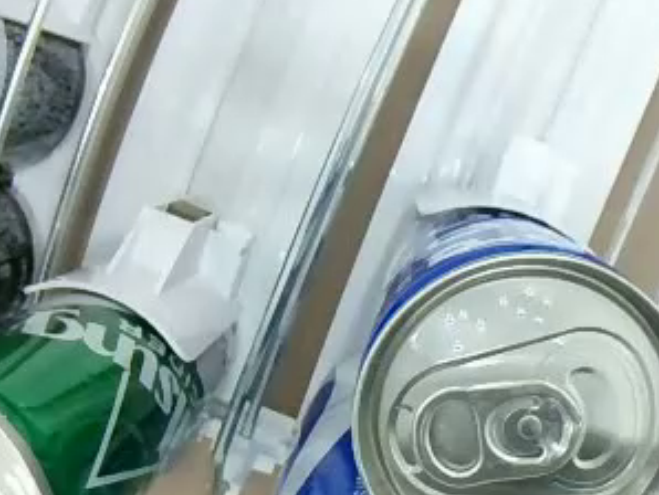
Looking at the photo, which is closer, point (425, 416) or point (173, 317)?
point (425, 416)

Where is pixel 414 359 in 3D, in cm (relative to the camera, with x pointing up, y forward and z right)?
(-1.6, 11.1, 1.2)

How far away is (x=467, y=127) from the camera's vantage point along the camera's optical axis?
23.7cm

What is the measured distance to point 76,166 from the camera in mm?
246

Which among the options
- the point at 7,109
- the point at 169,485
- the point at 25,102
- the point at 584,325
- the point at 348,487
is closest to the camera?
the point at 584,325

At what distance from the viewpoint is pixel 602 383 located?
108 millimetres

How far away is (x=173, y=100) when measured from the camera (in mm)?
244

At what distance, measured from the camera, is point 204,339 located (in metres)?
0.207

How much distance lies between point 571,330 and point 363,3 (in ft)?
0.510

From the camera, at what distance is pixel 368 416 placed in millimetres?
111

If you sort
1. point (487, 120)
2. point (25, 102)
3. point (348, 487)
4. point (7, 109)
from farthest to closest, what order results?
point (487, 120) > point (25, 102) > point (7, 109) > point (348, 487)

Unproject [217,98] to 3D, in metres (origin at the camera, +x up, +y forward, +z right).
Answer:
(0.046, 0.243, -0.035)

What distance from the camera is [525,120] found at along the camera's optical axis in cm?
23.6

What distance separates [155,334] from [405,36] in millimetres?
114

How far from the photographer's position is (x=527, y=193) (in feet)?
0.735

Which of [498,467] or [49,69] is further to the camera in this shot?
[49,69]

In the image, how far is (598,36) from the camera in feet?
0.756

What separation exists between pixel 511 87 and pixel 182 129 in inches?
3.95

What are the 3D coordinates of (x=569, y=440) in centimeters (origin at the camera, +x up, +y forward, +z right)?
(-2.8, 10.9, 3.4)

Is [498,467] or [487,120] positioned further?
[487,120]

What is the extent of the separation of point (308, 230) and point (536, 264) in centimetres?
14.0

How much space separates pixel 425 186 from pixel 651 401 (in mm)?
138

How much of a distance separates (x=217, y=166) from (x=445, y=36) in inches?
3.10
